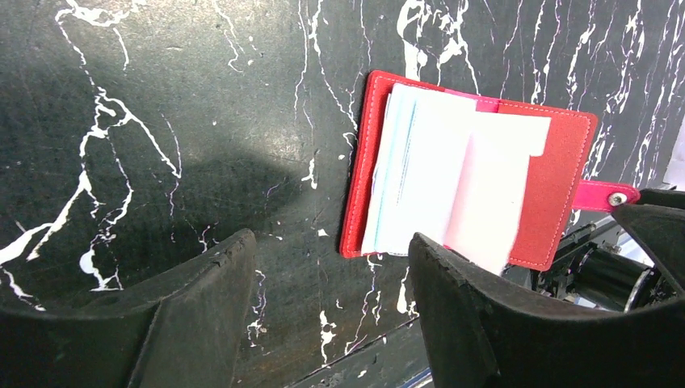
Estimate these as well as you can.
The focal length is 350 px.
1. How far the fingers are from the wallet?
11.2 centimeters.
